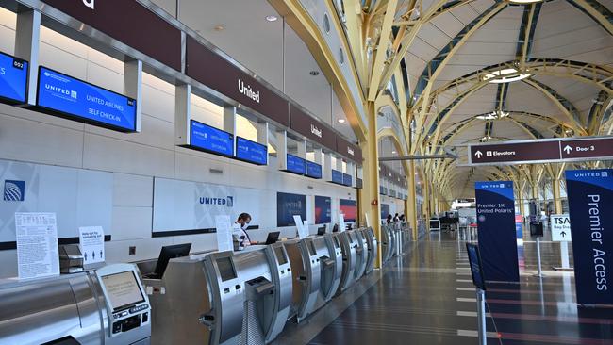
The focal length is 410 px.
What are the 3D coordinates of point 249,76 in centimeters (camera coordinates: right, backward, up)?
(-67, -487, 113)

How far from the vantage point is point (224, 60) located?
171 inches

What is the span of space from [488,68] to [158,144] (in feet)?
81.7

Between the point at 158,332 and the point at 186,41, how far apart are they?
2.53 meters

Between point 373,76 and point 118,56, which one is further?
point 373,76

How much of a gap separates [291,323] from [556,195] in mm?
42888

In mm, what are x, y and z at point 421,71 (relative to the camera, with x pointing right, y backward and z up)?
(6422, -23125, 5682)

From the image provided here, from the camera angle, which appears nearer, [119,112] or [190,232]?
[119,112]

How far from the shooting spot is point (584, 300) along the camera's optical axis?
242 inches

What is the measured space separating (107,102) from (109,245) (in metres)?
2.91

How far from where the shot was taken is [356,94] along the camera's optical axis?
10188mm

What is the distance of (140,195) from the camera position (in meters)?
5.98

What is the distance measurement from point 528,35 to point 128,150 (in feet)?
72.0

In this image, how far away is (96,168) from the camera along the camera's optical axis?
17.4ft

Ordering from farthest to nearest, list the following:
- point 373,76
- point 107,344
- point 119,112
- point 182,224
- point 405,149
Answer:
1. point 405,149
2. point 373,76
3. point 182,224
4. point 119,112
5. point 107,344

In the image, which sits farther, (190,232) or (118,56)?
(190,232)

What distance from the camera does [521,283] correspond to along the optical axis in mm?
8266

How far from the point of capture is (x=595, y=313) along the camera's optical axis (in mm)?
5781

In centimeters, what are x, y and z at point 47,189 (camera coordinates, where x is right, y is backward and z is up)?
(-292, -466, -20)

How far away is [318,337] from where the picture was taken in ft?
15.4

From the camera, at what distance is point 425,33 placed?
1944 centimetres

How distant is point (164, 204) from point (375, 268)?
5.84 metres

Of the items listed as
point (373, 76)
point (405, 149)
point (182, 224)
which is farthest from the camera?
point (405, 149)
